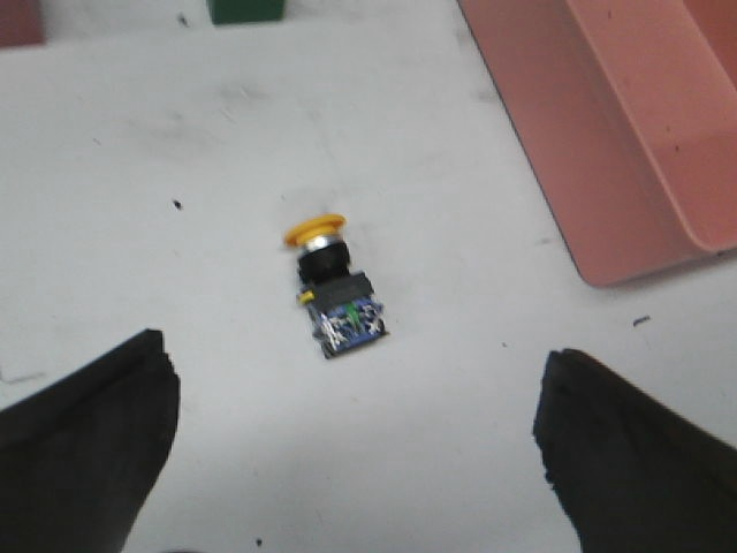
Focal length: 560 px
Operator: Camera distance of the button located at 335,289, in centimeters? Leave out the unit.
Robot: 30.5
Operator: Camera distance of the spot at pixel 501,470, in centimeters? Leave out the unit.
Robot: 31.9
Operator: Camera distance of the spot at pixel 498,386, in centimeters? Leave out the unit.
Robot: 33.6
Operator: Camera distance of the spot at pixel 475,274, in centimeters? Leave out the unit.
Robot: 35.9
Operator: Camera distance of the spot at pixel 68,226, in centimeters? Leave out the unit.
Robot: 31.2
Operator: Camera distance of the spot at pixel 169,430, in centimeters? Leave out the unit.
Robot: 10.0
